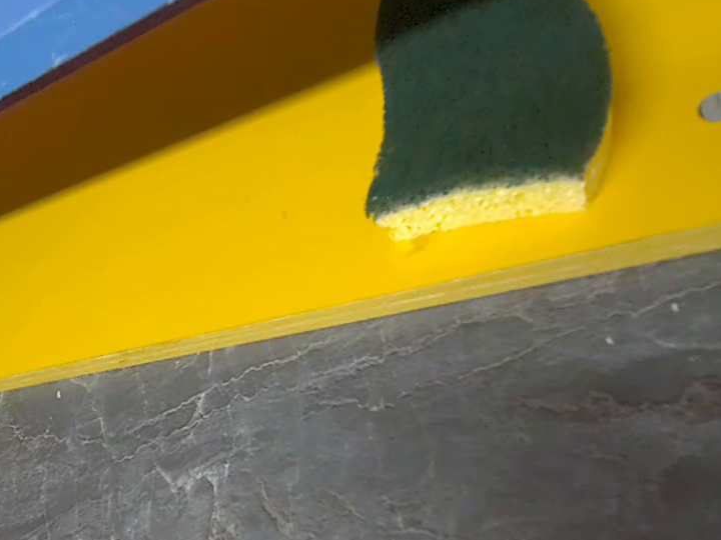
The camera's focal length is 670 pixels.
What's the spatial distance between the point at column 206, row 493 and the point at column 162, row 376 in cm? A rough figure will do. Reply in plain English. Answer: I'd say 6 cm.
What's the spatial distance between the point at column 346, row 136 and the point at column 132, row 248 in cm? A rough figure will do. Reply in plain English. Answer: I'd say 11 cm.
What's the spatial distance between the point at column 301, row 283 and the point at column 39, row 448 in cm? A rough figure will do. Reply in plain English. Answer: I'd say 15 cm.
